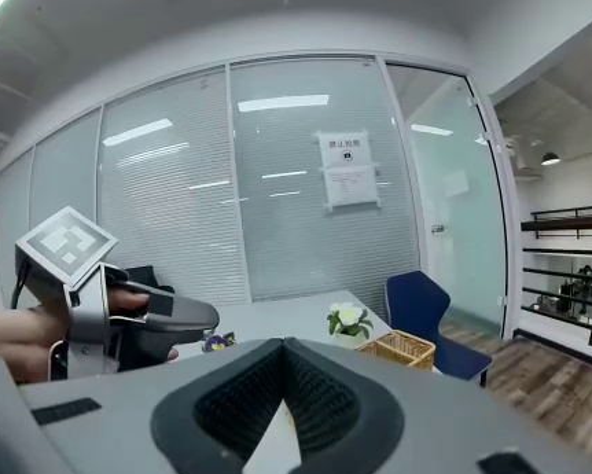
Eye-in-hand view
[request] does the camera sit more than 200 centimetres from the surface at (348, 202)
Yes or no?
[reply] no
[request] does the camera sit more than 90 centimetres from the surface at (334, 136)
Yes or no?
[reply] yes
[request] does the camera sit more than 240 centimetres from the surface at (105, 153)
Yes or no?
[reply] no
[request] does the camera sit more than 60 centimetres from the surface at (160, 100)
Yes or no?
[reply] yes
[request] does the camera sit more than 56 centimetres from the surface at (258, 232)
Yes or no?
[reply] yes
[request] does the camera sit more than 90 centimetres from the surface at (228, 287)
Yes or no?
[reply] yes
